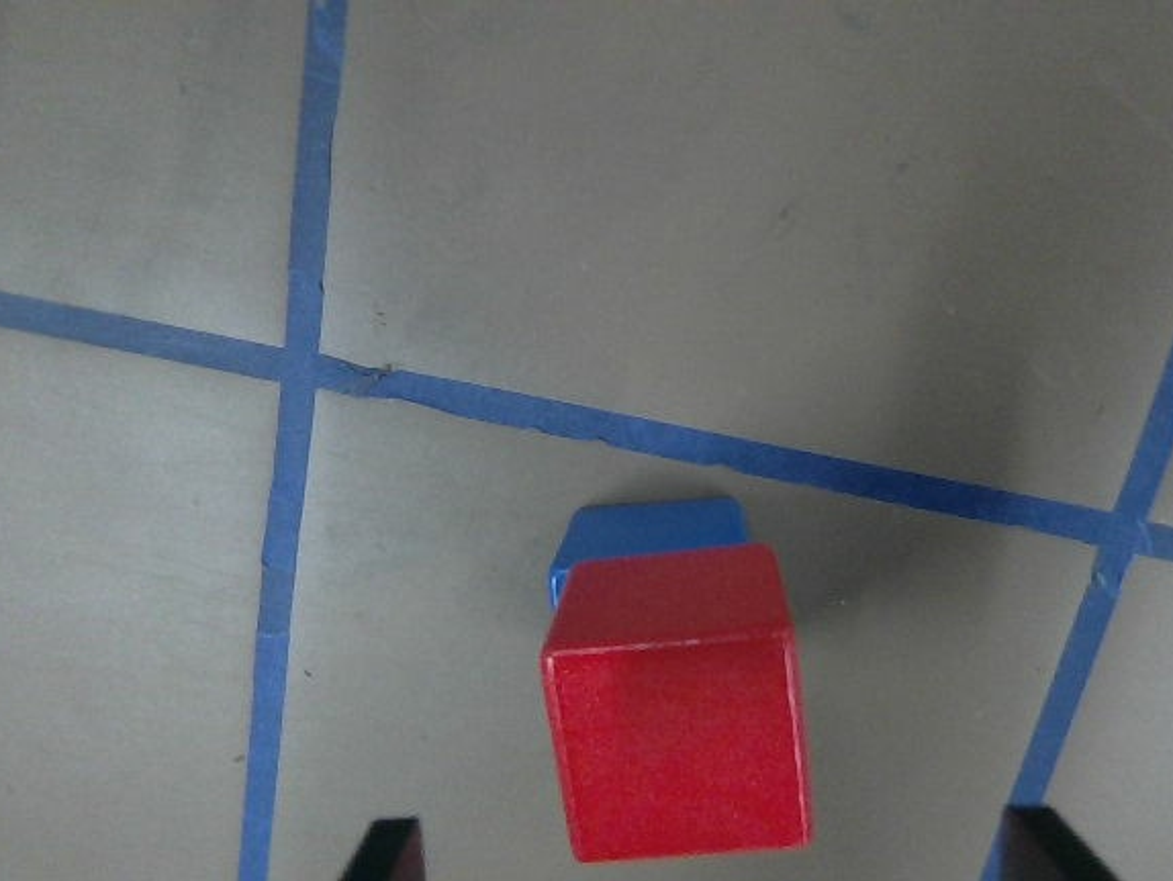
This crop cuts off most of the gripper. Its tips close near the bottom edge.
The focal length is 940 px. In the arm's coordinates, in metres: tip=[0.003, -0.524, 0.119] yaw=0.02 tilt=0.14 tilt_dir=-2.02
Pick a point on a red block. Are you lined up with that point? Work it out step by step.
Red block: pixel (669, 669)
Going straight down, the gripper lands at: (706, 767)
Error right in the picture ~ -0.007 m
Error up in the picture ~ 0.020 m
Picture right, in the arm's axes = (cos(yaw), sin(yaw)) = (cos(0.02), sin(0.02)) = (1.000, 0.020)
Picture up, in the arm's axes = (-sin(yaw), cos(yaw)) = (-0.020, 1.000)
Move = error right * picture right + error up * picture up = -0.007 * (1.000, 0.020) + 0.020 * (-0.020, 1.000) = (-0.007, 0.020) m
Target = tip + move = (0.003, -0.524) + (-0.007, 0.020) = (-0.004, -0.504) m
Distance to move = sqrt((-0.007)**2 + 0.020**2) = 0.021 m
Lined up (within 0.02 m)? 0.021 >= 0.02, so no
